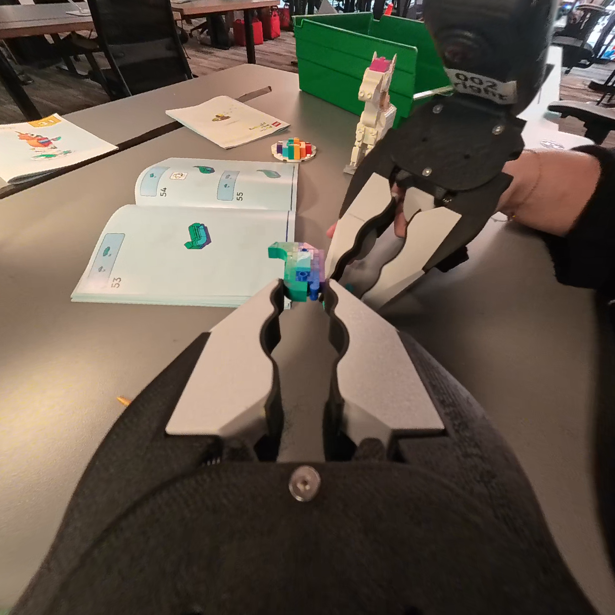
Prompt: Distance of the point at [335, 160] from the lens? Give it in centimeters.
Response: Approx. 36.5 cm

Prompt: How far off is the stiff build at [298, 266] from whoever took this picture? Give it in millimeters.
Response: Approx. 142 mm

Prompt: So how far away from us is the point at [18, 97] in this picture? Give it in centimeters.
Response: Approx. 158.2 cm

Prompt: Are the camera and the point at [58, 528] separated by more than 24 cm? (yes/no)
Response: No

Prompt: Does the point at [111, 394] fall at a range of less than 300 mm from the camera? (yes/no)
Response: Yes

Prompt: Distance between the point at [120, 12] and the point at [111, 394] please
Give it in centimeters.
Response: Approx. 216.5 cm

